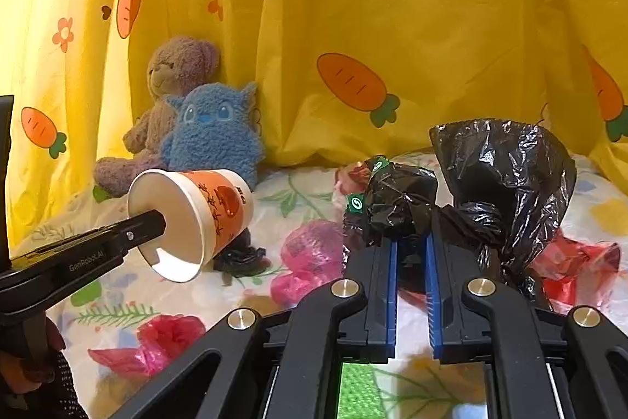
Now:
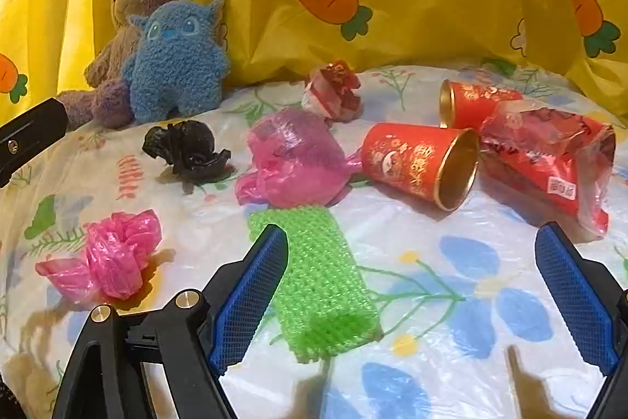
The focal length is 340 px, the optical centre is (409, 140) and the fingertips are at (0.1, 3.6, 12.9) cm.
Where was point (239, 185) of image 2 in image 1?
[274, 284]
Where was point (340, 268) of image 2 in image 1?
[357, 379]
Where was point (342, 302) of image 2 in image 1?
[357, 408]
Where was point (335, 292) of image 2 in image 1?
[352, 400]
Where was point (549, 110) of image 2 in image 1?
[556, 232]
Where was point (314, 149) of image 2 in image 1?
[339, 265]
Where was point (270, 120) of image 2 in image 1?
[300, 235]
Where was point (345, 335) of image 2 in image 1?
out of view
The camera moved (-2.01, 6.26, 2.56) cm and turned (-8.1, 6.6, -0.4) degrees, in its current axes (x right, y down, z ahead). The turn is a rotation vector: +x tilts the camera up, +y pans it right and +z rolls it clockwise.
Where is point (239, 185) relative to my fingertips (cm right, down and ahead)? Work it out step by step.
Match in image 1: (274, 284)
Lens distortion: too large to triangulate
Estimated depth ≈ 27.1 cm
Right of the camera ≈ -15.1 cm
Down from the camera ≈ 4.0 cm
From the fingertips = (right, down, depth) − fingertips = (-15.1, 4.0, 27.1) − (0.1, 3.6, 12.9) = (-15.2, 0.4, 14.2) cm
Is that point where the fingertips would close? no
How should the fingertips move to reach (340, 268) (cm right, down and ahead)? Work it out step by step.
Match in image 1: (357, 379)
Lens distortion: too large to triangulate
Estimated depth ≈ 17.6 cm
Right of the camera ≈ -3.9 cm
Down from the camera ≈ 7.1 cm
From the fingertips = (right, down, depth) − fingertips = (-3.9, 7.1, 17.6) − (0.1, 3.6, 12.9) = (-4.0, 3.5, 4.7) cm
Is that point where the fingertips would close? no
